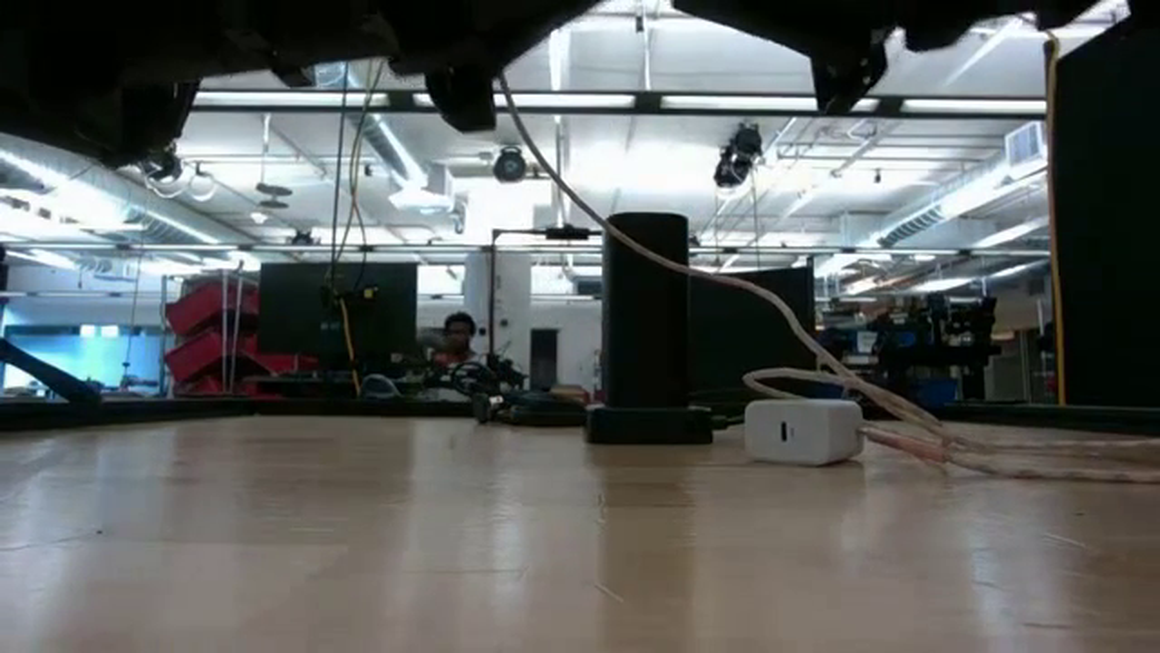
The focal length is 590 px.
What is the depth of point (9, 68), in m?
0.183
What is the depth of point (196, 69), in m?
0.209
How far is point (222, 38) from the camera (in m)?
0.196
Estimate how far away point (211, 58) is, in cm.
20.4
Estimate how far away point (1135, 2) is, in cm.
25.7
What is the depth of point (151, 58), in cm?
20.0
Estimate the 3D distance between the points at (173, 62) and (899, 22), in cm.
26.4
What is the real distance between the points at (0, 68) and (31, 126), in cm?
4.7
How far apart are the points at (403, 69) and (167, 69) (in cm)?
7.9
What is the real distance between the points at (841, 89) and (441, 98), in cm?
17.8
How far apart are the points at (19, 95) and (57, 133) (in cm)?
2.1
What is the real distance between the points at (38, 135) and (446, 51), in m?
0.166
